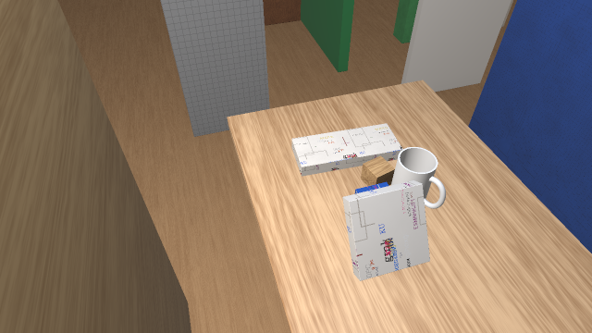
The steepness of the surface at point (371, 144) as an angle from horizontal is 0°.
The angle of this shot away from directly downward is 45°.
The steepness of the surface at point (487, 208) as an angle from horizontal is 0°.
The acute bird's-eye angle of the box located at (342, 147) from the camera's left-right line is 13°.
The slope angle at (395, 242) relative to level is 56°.
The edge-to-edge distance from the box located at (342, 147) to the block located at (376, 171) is 0.022 metres.
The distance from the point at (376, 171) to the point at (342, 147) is 0.105 metres.
